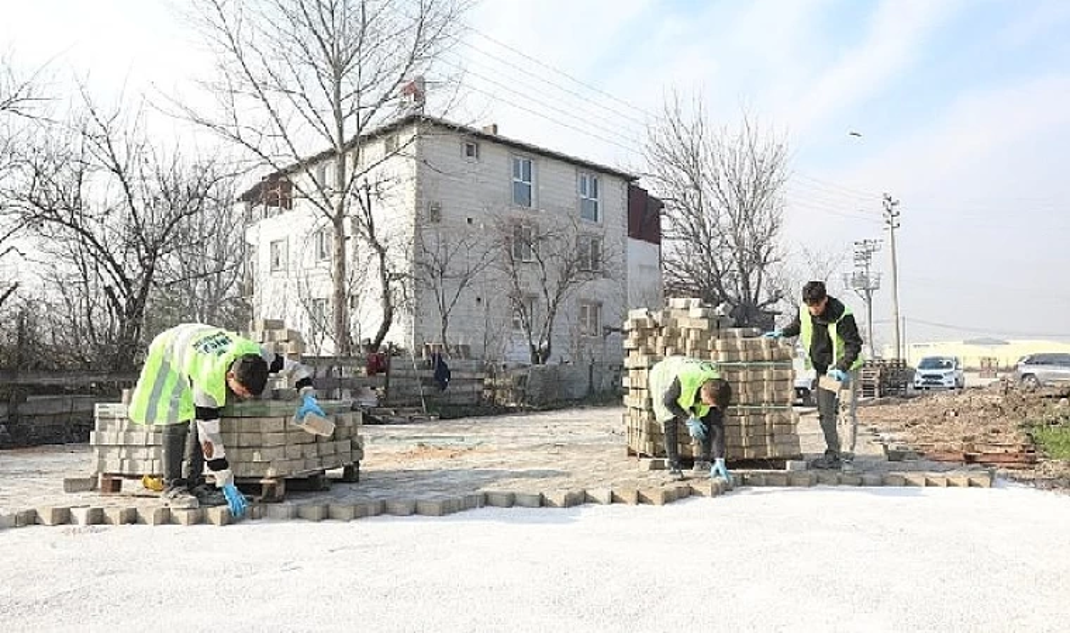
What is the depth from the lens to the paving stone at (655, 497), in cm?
693.2
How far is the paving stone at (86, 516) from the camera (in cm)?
612.1
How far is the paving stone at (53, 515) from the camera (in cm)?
616.0
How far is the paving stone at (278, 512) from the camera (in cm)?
635.5
